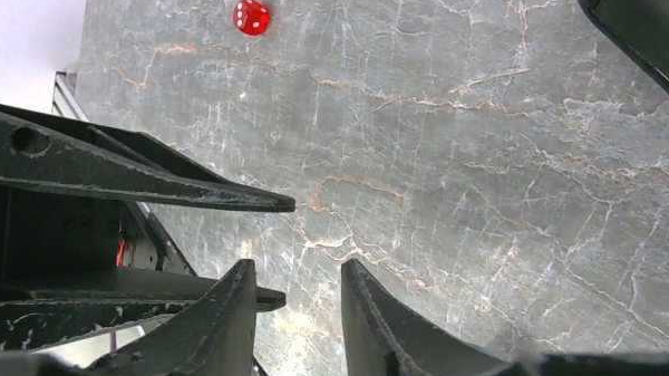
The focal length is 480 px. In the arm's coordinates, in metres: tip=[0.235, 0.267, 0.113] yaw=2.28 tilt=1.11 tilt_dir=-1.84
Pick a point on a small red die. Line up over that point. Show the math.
Small red die: pixel (251, 12)
Spot straight below the gripper: (471, 242)
Gap right in the picture ≈ -0.148 m
Gap up in the picture ≈ 0.138 m
Picture right, in the arm's axes = (cos(yaw), sin(yaw)) = (cos(2.28), sin(2.28)) = (-0.651, 0.759)
Picture up, in the arm's axes = (-sin(yaw), cos(yaw)) = (-0.759, -0.651)
Move = gap right × picture right + gap up × picture up = -0.148 × (-0.651, 0.759) + 0.138 × (-0.759, -0.651) = (-0.008, -0.202) m
Goal = tip + move = (0.235, 0.267) + (-0.008, -0.202) = (0.227, 0.065) m
Length of the move = √((-0.008)² + (-0.202)²) = 0.202 m
Lined up before moving (within 0.02 m)? 0.202 ≥ 0.02, so no
